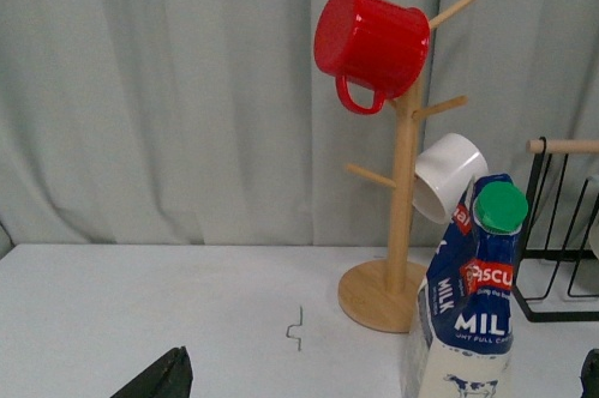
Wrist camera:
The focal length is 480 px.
Input: A robot must accept the correct claim about distance to the camera. Which does it accept: the wooden mug tree is nearer or the cup is nearer?
Output: The cup is nearer.
Input: Of the statements the cup is nearer or the wooden mug tree is nearer, regarding closeness to the lens, which one holds?
Output: The cup is nearer.
Input: In pixel coordinates where y counts downward from the top row, which of the cup or the wooden mug tree has the smaller y value?
Output: The cup.
